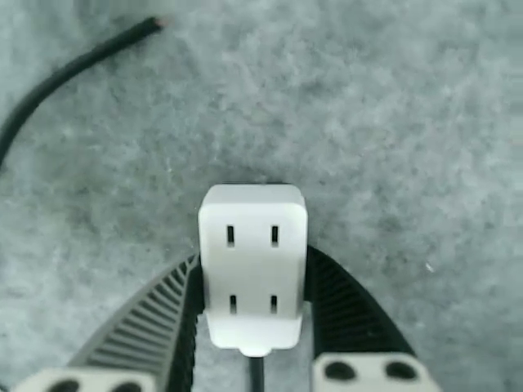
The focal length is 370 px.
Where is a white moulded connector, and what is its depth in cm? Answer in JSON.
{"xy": [253, 224], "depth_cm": 10.1}
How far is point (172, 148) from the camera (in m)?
0.12
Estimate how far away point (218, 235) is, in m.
0.10
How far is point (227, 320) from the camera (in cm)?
11.2
